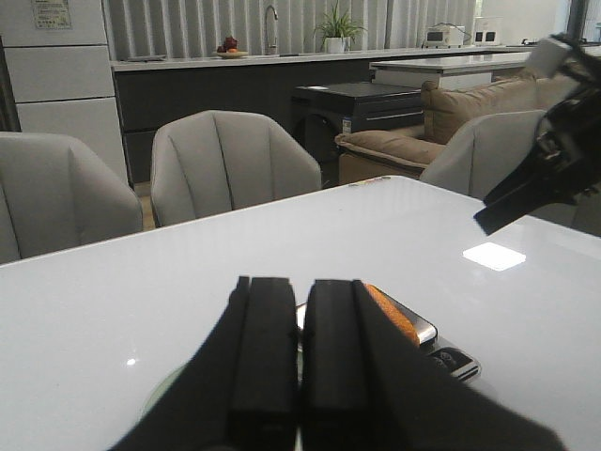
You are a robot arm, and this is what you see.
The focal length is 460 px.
Q1. Can you tell how far pixel 129,401 is from the camera, in metres? Format: JSON
A1. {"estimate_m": 0.484}

Q2. am i right that pixel 101,95 is further from camera than pixel 21,201
Format: JSON
A2. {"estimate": true}

Q3. Of pixel 74,433 and pixel 31,50, which sits deeper in the scene? Format: JSON
A3. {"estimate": "pixel 31,50"}

Q4. Which sits in front relative to the camera, pixel 14,246 or pixel 132,264? Format: JSON
A4. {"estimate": "pixel 132,264"}

Q5. Any idea how far pixel 129,401 is from pixel 132,264, in metres? Format: JSON
A5. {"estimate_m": 0.329}

